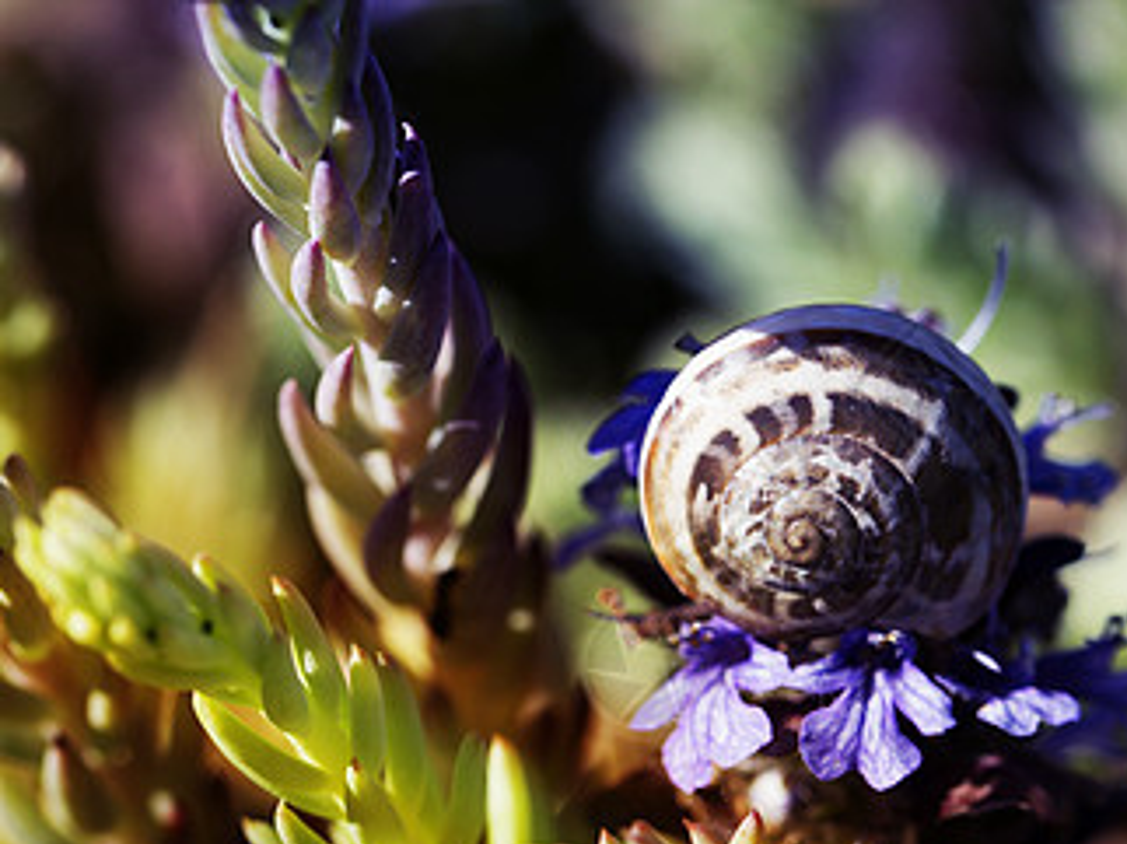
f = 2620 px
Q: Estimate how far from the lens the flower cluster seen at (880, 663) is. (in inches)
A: 7.0 inches
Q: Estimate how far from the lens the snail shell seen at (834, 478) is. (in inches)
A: 6.6 inches
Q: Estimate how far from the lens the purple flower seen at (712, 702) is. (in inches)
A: 6.9 inches
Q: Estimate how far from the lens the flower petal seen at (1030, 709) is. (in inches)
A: 6.9 inches
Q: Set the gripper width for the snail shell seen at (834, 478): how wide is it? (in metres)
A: 0.025 metres
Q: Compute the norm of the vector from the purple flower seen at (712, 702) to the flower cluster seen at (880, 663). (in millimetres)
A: 12 millimetres
